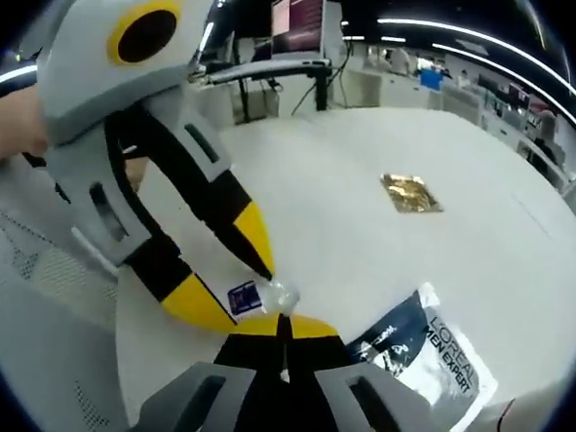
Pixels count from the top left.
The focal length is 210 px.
### Give the range difference of the surface at (366, 279) relative to the dark sachet at (431, 355). Give it in centimeters.
roughly 5.3 centimetres

### Give the range difference of the surface at (393, 90) relative to the surface at (245, 156). Give it in centimeters.
roughly 173.2 centimetres

### Give the range difference of the surface at (354, 79) relative to the surface at (234, 184). Give it in centimeters.
roughly 244.9 centimetres

### In the actual world, the dark sachet at (431, 355) is how far from the surface at (354, 79) (centimeters)?
roughly 343.5 centimetres

### Is the camera closer to the surface at (375, 60) than to the surface at (296, 193)? (yes/no)
no

